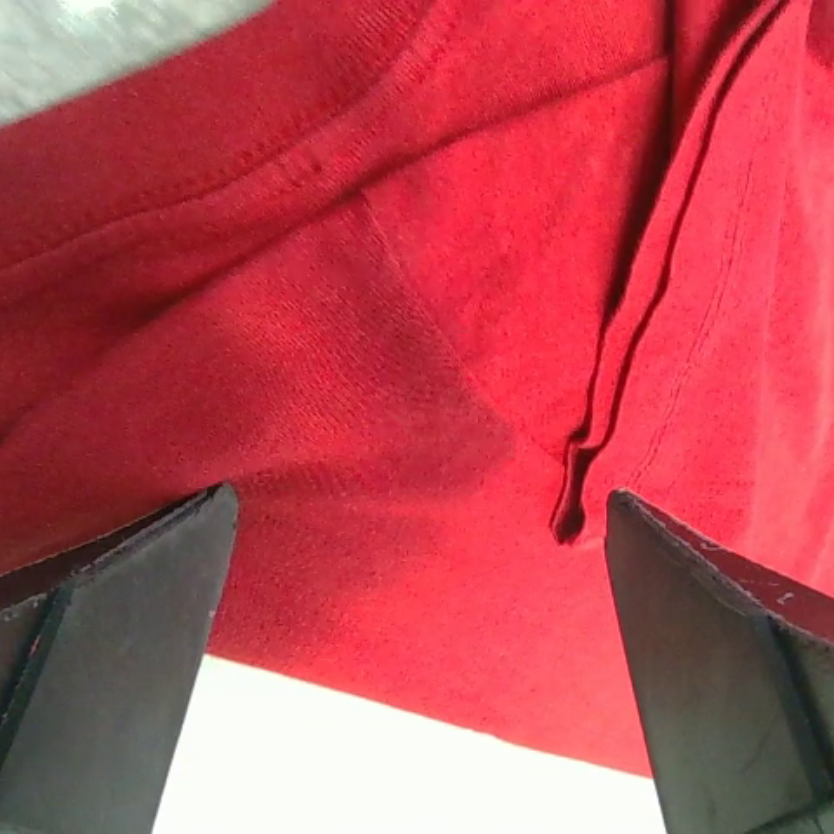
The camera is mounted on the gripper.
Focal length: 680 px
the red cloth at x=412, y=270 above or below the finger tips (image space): above
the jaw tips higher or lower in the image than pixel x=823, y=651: higher
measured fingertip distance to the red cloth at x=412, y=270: 5.0 cm
